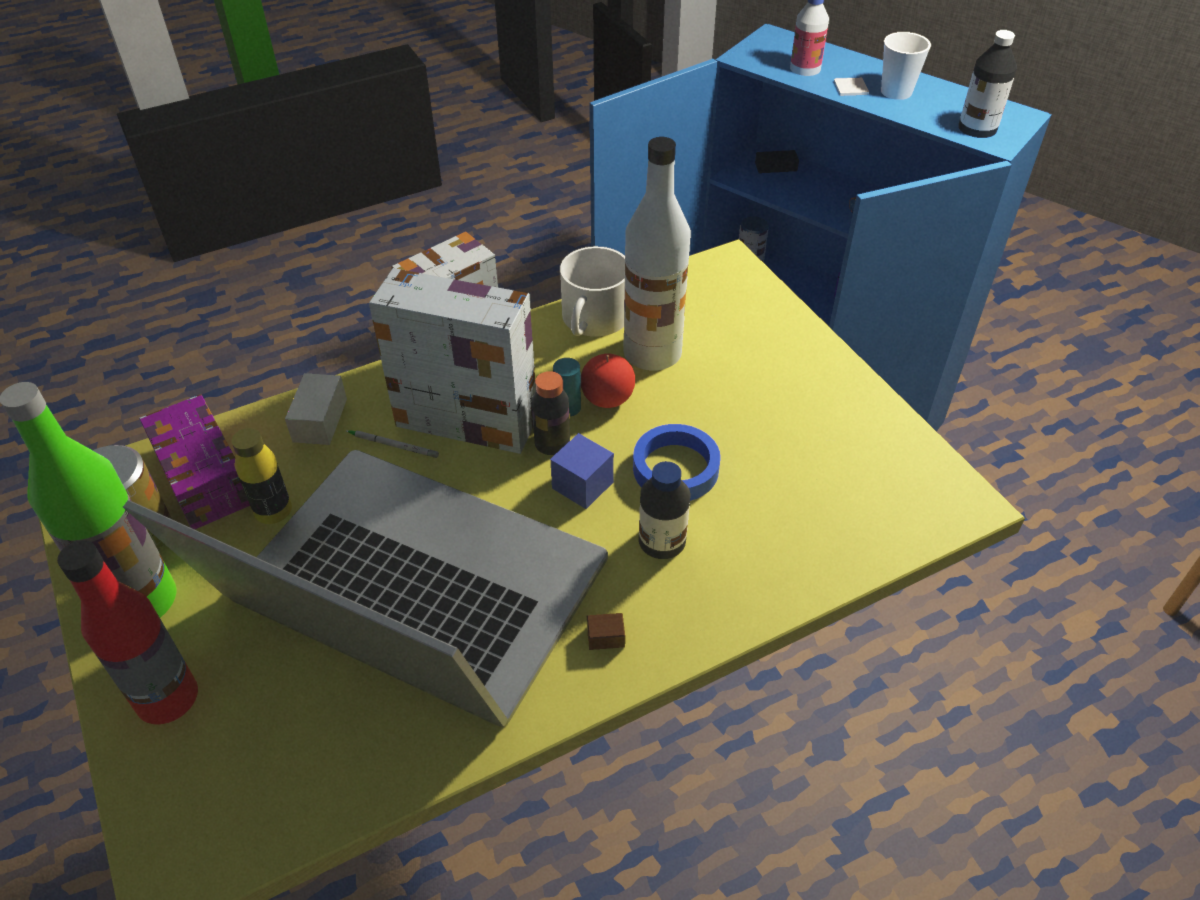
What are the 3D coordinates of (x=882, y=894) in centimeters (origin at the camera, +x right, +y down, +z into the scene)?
(48.6, 76.5, 177.7)

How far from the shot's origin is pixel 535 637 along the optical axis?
1.039 m

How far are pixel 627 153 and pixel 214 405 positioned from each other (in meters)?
1.235

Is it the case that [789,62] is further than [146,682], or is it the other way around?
[789,62]

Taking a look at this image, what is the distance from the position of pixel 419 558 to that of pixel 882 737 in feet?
3.990

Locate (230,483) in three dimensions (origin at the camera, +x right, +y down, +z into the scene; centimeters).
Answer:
(-40.5, 3.7, 113.2)

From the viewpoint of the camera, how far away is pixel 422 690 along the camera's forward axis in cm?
101.0

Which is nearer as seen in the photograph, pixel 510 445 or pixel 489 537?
pixel 489 537

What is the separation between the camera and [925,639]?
2.118 m

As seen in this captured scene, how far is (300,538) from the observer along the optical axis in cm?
112.4

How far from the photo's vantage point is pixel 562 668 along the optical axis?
102.8 cm

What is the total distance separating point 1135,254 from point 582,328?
2306 millimetres

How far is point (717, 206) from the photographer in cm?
236.2

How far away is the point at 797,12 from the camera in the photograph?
3300mm

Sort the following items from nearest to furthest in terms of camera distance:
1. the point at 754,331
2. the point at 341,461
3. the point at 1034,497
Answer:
the point at 341,461
the point at 754,331
the point at 1034,497

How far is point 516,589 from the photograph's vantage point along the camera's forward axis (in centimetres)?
107.8

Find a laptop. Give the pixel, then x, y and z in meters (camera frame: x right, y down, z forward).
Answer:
(411, 577), at (-0.198, 0.134, 1.087)

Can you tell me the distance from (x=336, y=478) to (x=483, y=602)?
249 mm

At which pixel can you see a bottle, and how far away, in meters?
(260, 477), 1.097 meters
